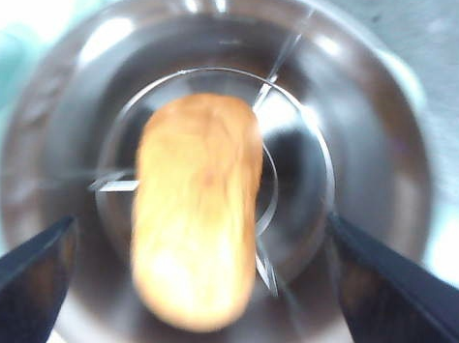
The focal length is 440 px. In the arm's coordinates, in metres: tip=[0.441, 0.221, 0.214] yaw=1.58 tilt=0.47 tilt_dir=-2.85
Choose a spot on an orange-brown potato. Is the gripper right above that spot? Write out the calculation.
Orange-brown potato: pixel (196, 209)
Spot straight below the gripper: (216, 213)
Error right in the image ≈ -0.008 m
Error up in the image ≈ 0.001 m
Image right, in the arm's axes = (cos(yaw), sin(yaw)) = (cos(1.58), sin(1.58)) = (-0.009, 1.000)
Image up, in the arm's axes = (-sin(yaw), cos(yaw)) = (-1.000, -0.009)
Move = error right × image right + error up × image up = -0.008 × (-0.009, 1.000) + 0.001 × (-1.000, -0.009) = (-0.001, -0.008) m
Goal = tip + move = (0.441, 0.221) + (-0.001, -0.008) = (0.440, 0.213) m
Length of the move = √((-0.001)² + (-0.008)²) = 0.008 m
Lined up (within 0.02 m)? 0.008 < 0.02, so yes
